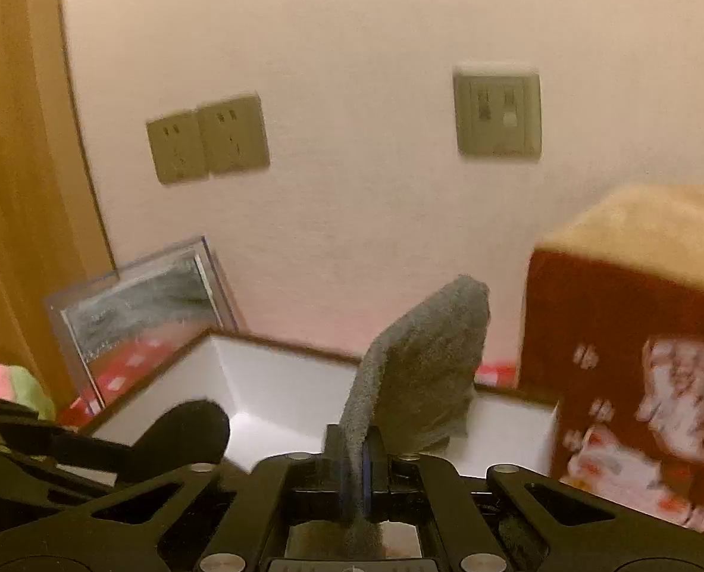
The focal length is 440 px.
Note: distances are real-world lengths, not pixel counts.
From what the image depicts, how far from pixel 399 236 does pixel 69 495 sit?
419 millimetres

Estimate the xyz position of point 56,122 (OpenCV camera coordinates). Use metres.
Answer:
(-0.415, -0.244, 0.503)

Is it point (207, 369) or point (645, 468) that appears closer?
point (645, 468)

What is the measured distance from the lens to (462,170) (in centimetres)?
43.9

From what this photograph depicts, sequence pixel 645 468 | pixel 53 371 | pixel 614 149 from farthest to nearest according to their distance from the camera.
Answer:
pixel 53 371, pixel 614 149, pixel 645 468

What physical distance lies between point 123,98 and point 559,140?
537 mm

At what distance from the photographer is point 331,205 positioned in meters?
0.500

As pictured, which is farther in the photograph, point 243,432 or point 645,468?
point 243,432

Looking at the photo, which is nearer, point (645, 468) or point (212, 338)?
point (645, 468)

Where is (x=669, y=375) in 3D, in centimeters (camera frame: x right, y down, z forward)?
(18.8, 4.8, 21.1)

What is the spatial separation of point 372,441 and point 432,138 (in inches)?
15.12

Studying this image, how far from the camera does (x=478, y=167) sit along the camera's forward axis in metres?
0.432

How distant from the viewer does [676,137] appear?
1.135 ft

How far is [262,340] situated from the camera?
0.410 metres

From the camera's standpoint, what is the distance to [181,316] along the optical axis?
1.713 feet

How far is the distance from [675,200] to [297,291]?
436mm

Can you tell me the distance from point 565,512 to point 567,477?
0.276 metres

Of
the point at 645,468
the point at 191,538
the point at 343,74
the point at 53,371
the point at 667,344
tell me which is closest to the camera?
the point at 191,538

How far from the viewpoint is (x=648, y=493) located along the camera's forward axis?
9.34 inches

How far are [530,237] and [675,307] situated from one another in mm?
253

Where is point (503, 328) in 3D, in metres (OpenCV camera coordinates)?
(0.177, 0.048, 0.496)

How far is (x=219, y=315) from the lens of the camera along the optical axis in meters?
0.548

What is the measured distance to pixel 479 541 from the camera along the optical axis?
59 mm
